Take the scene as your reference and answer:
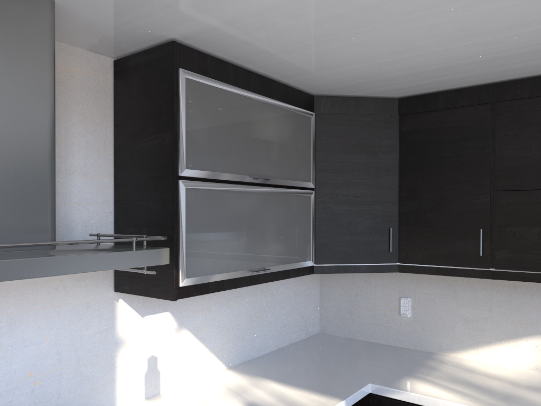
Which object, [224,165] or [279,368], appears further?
[279,368]

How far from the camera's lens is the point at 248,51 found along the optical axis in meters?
1.77

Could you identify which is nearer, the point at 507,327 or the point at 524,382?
the point at 524,382

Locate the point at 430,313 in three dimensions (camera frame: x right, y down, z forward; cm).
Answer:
(91, 59, 266)

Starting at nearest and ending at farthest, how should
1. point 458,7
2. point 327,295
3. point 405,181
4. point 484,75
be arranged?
point 458,7, point 484,75, point 405,181, point 327,295

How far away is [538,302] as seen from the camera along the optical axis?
234 cm

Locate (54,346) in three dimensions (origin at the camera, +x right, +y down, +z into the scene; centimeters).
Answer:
(-76, 48, 165)

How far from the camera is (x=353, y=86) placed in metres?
2.25

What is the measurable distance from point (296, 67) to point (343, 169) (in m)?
0.64

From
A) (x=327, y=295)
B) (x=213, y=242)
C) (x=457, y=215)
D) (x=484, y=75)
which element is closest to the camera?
(x=213, y=242)

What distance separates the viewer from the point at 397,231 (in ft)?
8.01

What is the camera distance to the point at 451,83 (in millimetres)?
2199

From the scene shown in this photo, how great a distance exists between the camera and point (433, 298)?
2.65 meters

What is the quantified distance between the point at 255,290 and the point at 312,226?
506mm

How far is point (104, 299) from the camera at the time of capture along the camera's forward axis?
71.4 inches

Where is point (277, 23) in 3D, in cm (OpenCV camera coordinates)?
(2, -61, 152)

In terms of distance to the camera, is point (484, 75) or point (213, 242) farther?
point (484, 75)

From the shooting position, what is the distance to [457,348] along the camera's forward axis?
2.57 meters

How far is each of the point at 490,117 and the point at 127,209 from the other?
1671 mm

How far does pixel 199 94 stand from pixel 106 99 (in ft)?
1.28

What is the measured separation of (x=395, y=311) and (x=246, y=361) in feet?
3.08

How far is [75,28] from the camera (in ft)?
5.11

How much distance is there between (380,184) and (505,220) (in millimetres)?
608
